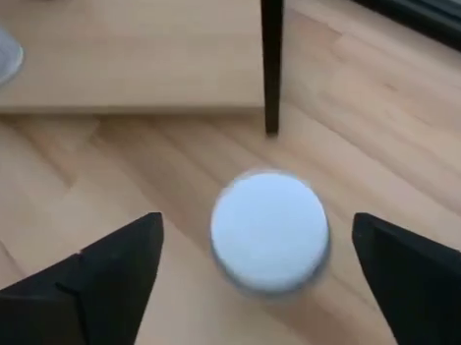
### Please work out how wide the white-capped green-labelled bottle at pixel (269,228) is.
5.0 cm

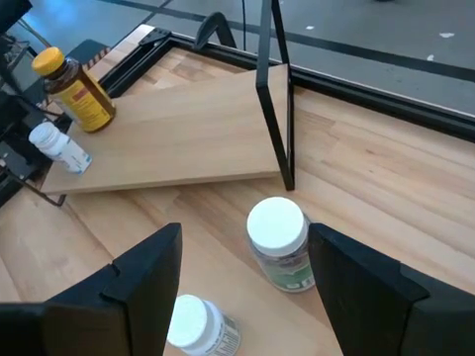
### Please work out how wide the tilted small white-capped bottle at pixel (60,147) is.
4.2 cm

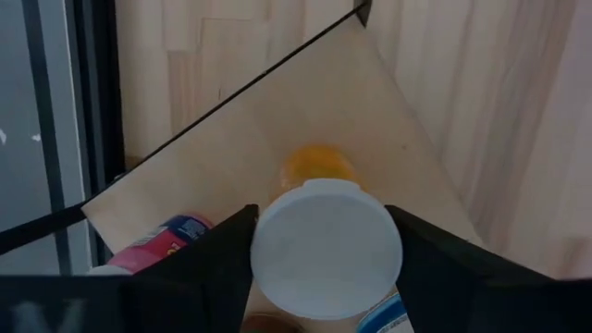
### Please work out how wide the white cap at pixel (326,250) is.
4.4 cm

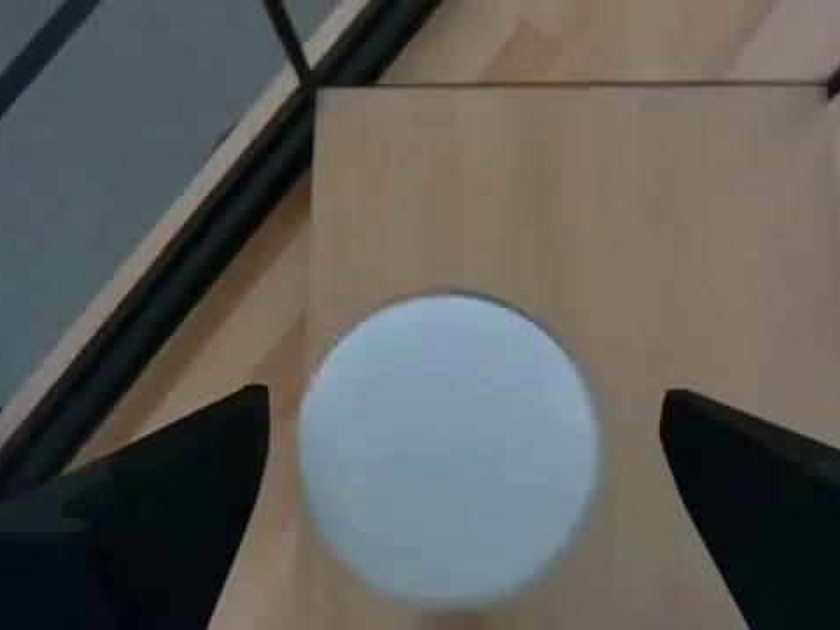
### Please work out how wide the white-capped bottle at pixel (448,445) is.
4.8 cm

